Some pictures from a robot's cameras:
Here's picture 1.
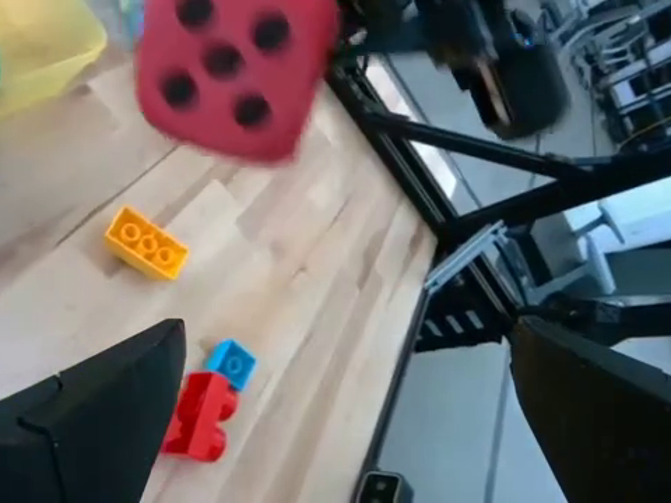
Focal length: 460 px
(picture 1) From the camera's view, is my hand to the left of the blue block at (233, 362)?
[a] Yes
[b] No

[b]

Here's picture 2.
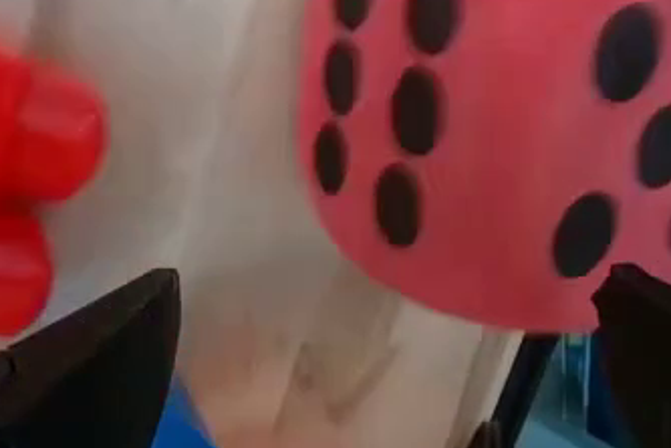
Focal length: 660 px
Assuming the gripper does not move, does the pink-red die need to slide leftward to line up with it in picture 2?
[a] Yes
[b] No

[a]

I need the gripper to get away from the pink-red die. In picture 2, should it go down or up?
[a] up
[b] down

[b]

